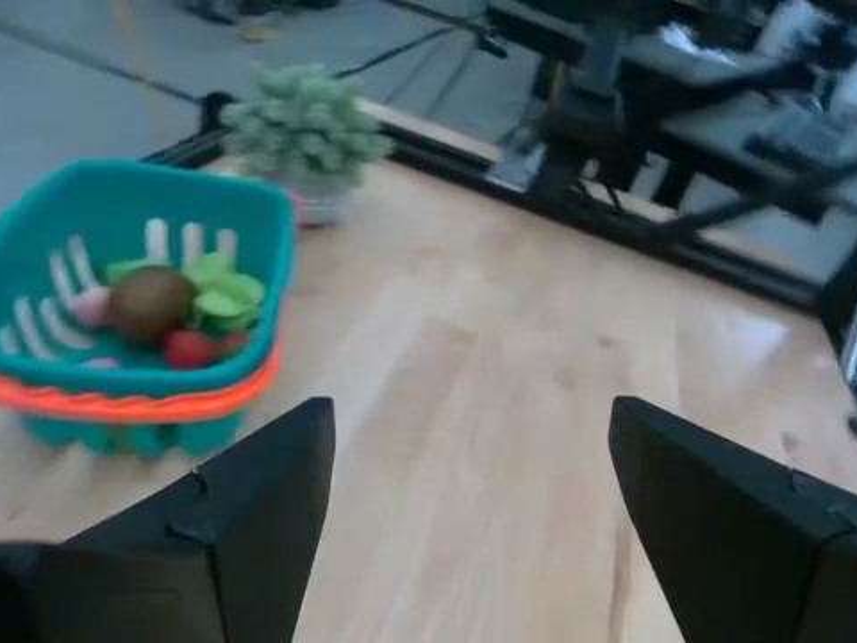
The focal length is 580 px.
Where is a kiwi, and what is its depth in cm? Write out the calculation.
Position in the image: (154, 293)
Edge pixels: (116, 331), (185, 276)
Span in the image = sqrt((185 - 116)^2 + (331 - 276)^2) = 88 px
Real span: about 5.8 cm
Depth = focal length * real span / span in the image = 580 * 5.8 / 88 = 38.2 cm
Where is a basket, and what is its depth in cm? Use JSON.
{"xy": [118, 211], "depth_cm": 43.2}
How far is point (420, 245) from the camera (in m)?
0.612
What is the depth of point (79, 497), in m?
0.317
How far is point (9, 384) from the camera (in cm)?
26.5
